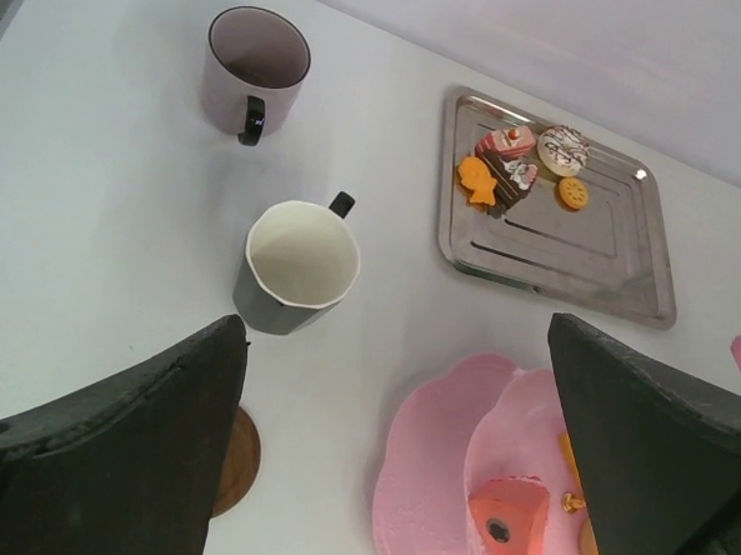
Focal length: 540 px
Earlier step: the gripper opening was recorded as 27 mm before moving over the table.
- How far is the spot at [296, 271] from me, looking through this camera (cm)? Answer in JSON.
- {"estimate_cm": 47.0}
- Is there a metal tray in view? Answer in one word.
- Yes
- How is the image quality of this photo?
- The photo is a little soft, but it is bright enough to make out the objects clearly.
- Say whether the spot at [296, 271] is left of the gripper. Answer in JSON.
- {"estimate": true}
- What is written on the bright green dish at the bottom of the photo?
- The dish at the bottom is pink, not bright green, and no writing can be seen on it.
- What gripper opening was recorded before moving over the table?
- The recorded gripper opening was 27 mm.
